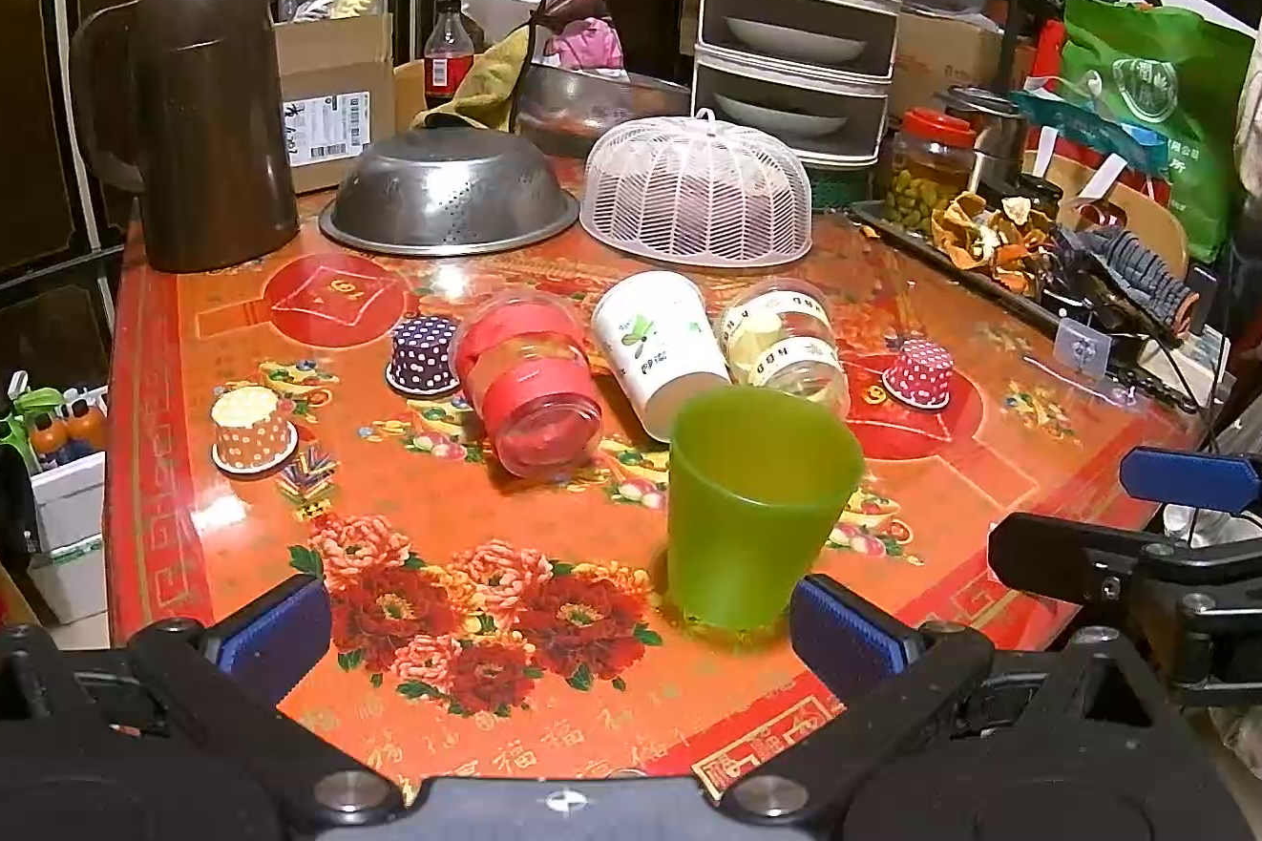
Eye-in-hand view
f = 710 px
When the green plastic cup @ x=763, y=467 and the steel colander @ x=451, y=191 are compared by camera distance, the farther is the steel colander.
Weighing the white paper cup @ x=652, y=329 against the brown jug @ x=175, y=74 for camera distance, the nearer is the white paper cup.
The estimated width of the green plastic cup @ x=763, y=467 is 2.5 inches.
The object referred to as the green plastic cup @ x=763, y=467 is roughly 3.8 inches long.
